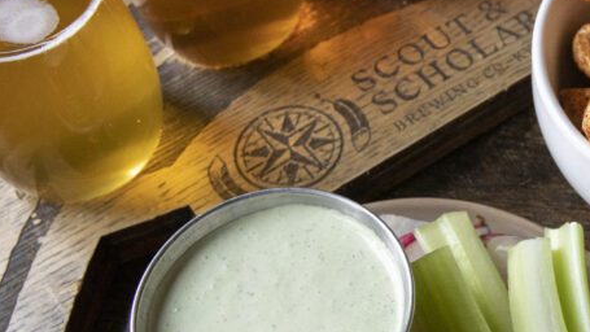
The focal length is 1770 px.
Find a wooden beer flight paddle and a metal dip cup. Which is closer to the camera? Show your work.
Wooden beer flight paddle: at (235, 145), depth: about 63.2 cm
Metal dip cup: at (209, 226), depth: about 56.0 cm
Comparison: 56.0 < 63.2
Answer: metal dip cup
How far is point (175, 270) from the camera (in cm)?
55.4
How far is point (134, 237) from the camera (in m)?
0.607
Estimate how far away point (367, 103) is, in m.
0.642
